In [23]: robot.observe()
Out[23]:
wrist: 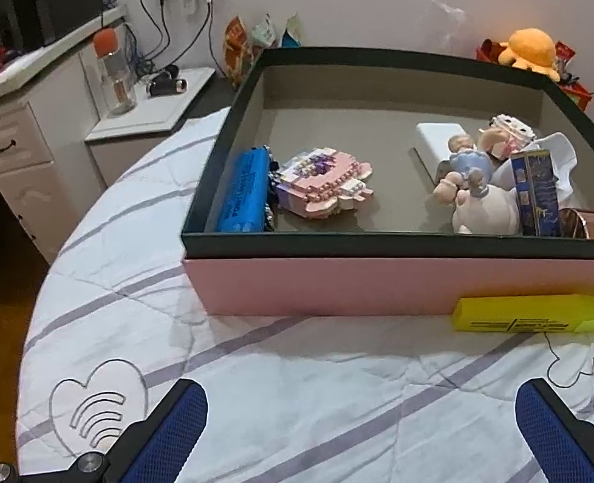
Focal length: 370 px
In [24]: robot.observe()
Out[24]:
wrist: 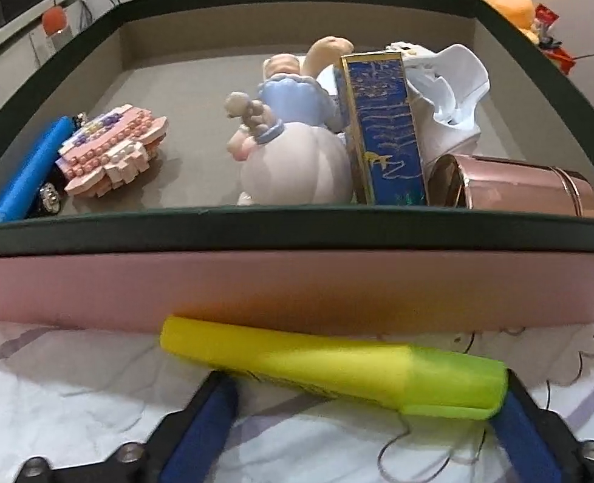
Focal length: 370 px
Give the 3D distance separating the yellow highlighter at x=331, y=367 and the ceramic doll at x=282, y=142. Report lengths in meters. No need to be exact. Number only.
0.07
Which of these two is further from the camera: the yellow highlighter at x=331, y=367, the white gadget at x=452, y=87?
white gadget
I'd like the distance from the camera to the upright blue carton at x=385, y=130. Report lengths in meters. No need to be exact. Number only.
0.11
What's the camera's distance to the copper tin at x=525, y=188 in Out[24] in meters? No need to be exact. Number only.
0.10
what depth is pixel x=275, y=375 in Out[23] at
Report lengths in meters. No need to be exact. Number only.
0.17
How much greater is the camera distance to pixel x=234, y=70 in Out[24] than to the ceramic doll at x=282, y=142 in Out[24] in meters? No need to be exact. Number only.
0.12
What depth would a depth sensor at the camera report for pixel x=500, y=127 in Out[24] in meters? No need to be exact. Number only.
0.19
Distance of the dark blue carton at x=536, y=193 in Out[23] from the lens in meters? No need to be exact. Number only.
0.17
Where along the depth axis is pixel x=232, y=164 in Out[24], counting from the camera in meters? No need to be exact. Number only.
0.17
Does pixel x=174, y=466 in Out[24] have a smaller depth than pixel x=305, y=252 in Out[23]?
Yes
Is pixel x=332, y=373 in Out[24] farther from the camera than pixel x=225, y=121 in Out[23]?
No
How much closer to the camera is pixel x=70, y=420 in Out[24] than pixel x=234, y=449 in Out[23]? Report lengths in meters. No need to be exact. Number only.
0.04
